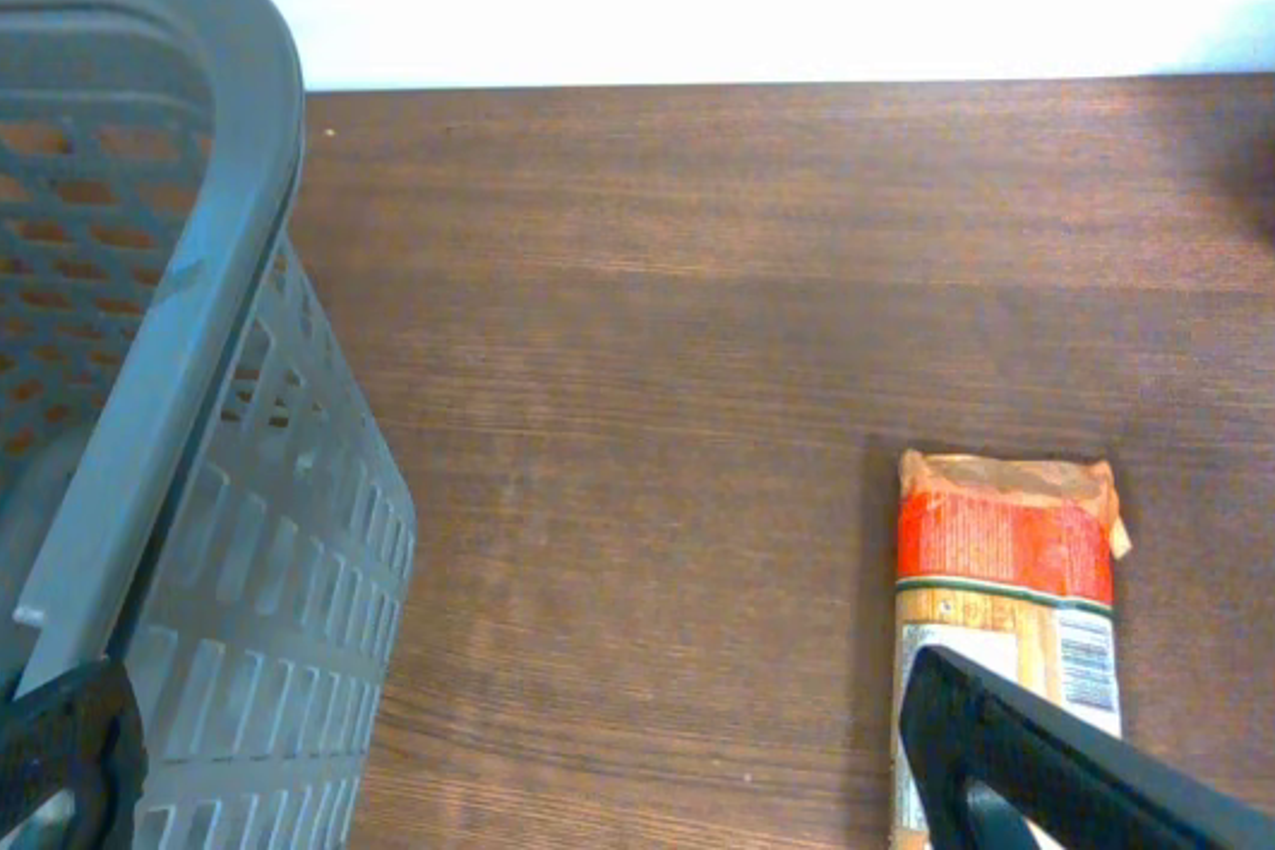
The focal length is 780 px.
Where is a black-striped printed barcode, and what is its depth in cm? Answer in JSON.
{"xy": [1081, 632], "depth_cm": 31.6}
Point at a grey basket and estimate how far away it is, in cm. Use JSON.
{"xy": [78, 349], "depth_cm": 38.6}
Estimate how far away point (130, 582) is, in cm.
12.4
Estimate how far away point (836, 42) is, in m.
0.474
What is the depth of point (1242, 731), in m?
0.321
